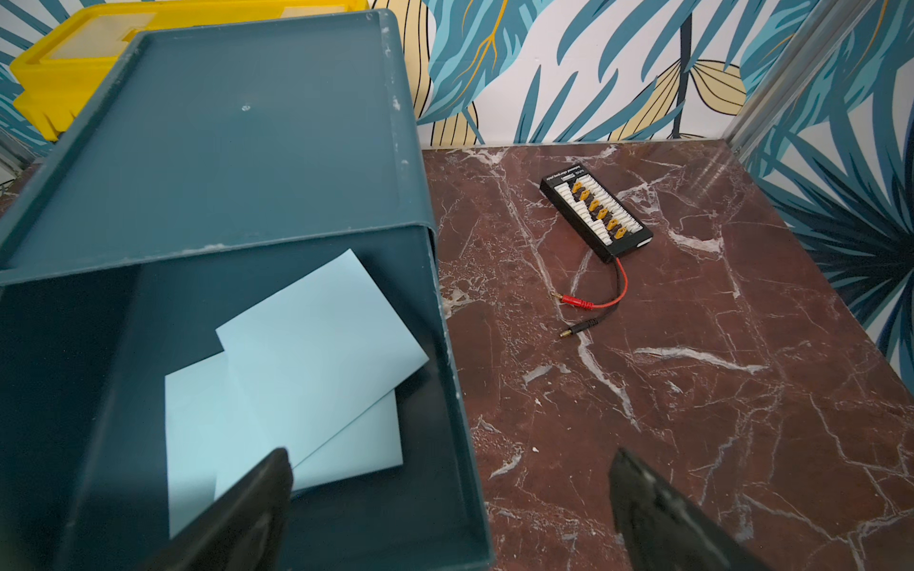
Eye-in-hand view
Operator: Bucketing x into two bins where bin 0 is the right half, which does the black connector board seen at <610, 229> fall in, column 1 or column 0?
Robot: column 0
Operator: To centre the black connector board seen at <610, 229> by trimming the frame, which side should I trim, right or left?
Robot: left
